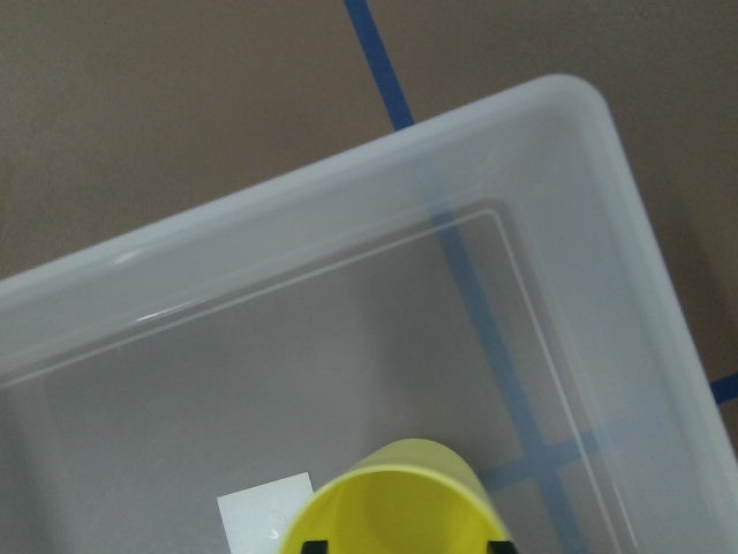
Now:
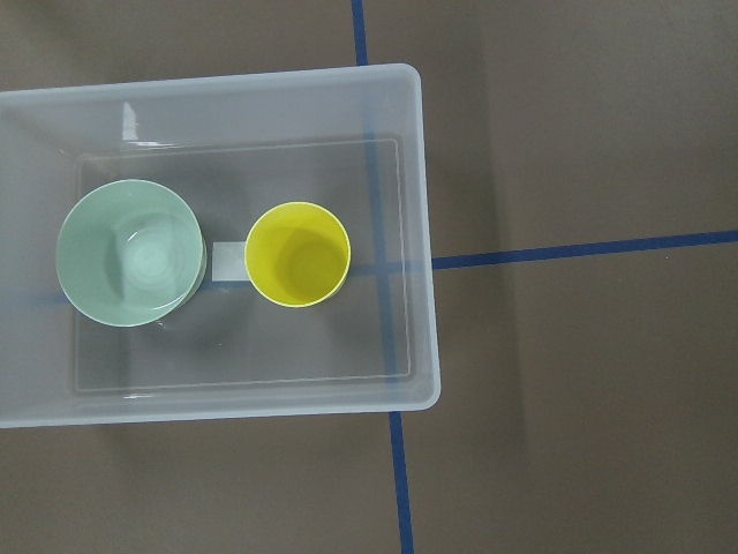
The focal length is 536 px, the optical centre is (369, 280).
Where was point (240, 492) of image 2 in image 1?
out of view
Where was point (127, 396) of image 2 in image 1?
out of view
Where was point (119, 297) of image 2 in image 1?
out of view
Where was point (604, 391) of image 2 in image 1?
out of view
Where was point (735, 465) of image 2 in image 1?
out of view
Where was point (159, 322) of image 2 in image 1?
out of view
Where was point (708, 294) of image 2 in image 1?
out of view
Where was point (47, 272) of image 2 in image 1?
out of view
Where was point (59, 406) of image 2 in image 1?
out of view
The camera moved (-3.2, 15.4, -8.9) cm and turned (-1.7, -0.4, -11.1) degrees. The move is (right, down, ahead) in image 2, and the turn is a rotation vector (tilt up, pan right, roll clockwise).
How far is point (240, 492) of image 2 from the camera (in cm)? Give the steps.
In image 1: out of view, so can't triangulate
Estimated depth ~ 44.9 cm
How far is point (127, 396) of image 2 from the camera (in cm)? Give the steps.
In image 1: out of view, so can't triangulate
Estimated depth ~ 46.3 cm
